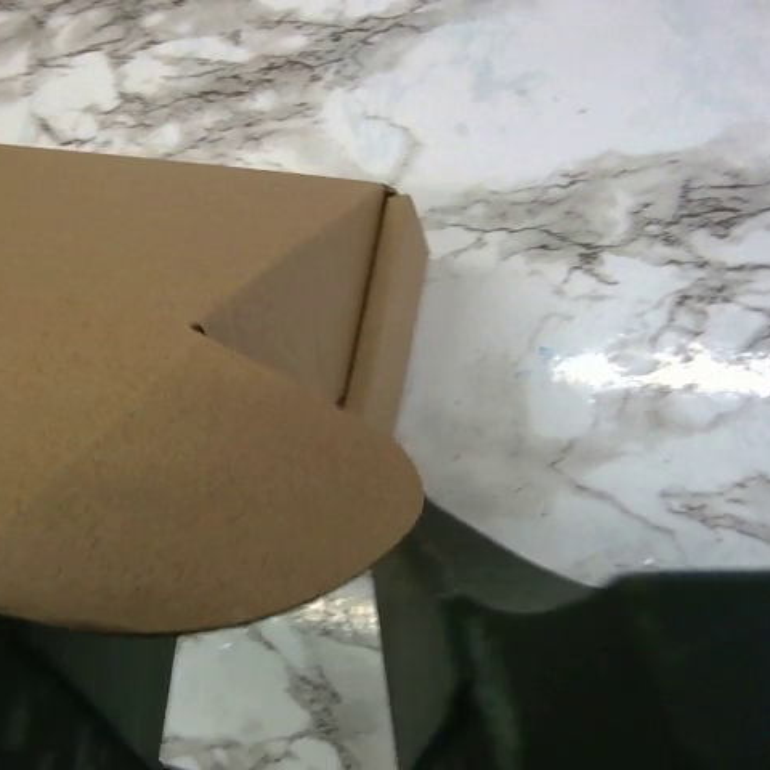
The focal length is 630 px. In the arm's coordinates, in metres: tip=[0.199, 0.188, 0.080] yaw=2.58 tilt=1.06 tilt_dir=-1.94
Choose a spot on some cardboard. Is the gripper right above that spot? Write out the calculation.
Cardboard: pixel (72, 364)
Spot straight below the gripper: (278, 471)
Error right in the image ≈ -0.011 m
Error up in the image ≈ 0.016 m
Image right, in the arm's axes = (cos(yaw), sin(yaw)) = (cos(2.58), sin(2.58)) = (-0.846, 0.533)
Image up, in the arm's axes = (-sin(yaw), cos(yaw)) = (-0.533, -0.846)
Move = error right × image right + error up × image up = -0.011 × (-0.846, 0.533) + 0.016 × (-0.533, -0.846) = (0.001, -0.019) m
Target = tip + move = (0.199, 0.188) + (0.001, -0.019) = (0.200, 0.169) m
Distance to move = √(0.001² + (-0.019)²) = 0.019 m
Lined up (within 0.02 m)? 0.019 < 0.02, so yes
